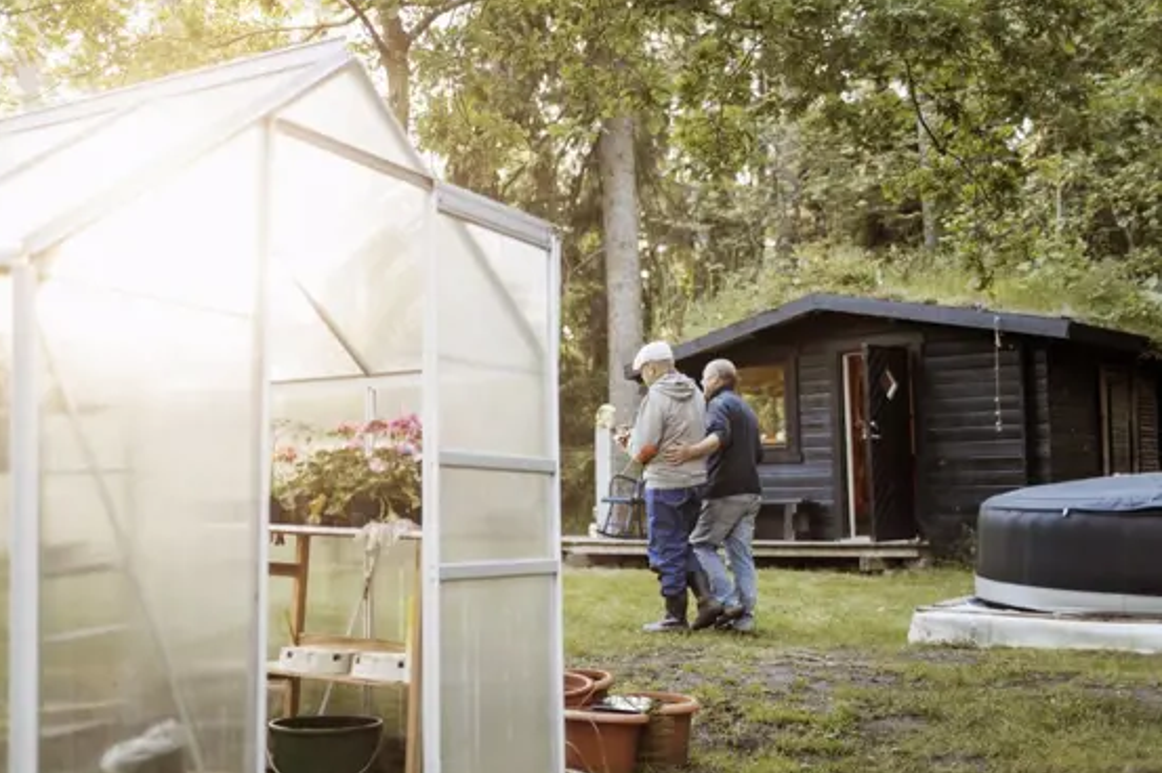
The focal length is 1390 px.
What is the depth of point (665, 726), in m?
5.40
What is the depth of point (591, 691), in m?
5.56
